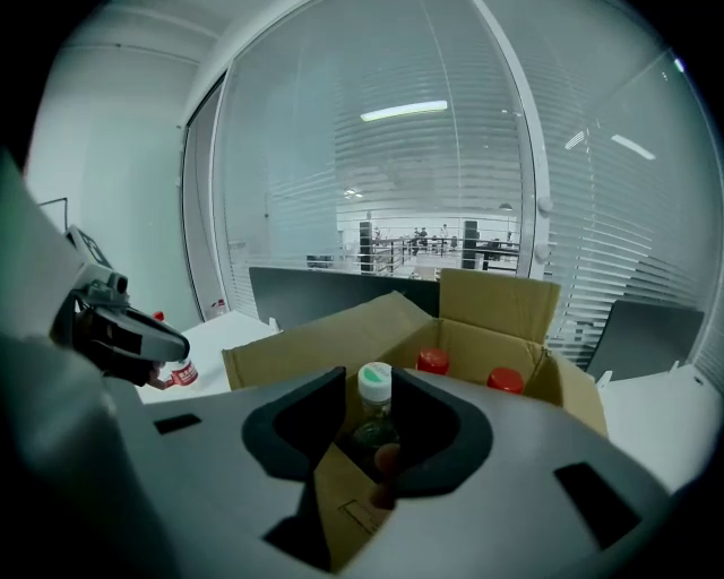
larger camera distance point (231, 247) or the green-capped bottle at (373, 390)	point (231, 247)
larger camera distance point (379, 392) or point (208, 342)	point (208, 342)
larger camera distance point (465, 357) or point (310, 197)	point (310, 197)
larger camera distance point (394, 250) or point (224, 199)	point (224, 199)
